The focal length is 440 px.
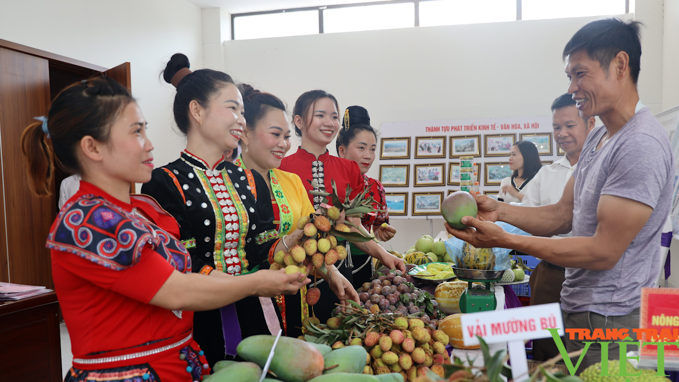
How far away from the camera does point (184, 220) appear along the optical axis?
4.48ft

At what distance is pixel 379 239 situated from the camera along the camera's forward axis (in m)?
3.08

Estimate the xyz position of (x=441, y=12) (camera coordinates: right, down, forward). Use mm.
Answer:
(1430, -2492, 6098)

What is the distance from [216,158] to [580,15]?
232 inches

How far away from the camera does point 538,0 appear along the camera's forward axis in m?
5.82

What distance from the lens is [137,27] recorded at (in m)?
5.30

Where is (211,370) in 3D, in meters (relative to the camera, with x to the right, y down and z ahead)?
(-0.42, 0.58, 1.42)

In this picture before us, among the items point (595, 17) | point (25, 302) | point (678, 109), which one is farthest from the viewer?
point (595, 17)

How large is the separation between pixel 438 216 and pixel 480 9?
9.55ft

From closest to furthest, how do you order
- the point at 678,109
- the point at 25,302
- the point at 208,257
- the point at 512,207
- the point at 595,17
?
the point at 208,257
the point at 512,207
the point at 25,302
the point at 678,109
the point at 595,17

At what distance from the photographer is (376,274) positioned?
2191 mm

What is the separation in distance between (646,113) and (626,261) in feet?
1.52

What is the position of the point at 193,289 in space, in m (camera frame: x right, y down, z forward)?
(-0.34, 0.23, 1.00)

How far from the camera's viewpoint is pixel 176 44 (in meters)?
6.09

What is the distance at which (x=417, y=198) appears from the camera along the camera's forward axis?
575 centimetres

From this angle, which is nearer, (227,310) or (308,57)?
(227,310)

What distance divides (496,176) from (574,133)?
241cm

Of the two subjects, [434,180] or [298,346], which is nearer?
[298,346]

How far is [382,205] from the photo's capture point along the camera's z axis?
3.10 metres

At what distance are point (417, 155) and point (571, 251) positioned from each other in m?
4.54

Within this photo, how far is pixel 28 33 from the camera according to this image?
3.90 m

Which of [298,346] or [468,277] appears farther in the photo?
[468,277]

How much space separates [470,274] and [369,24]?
532 centimetres
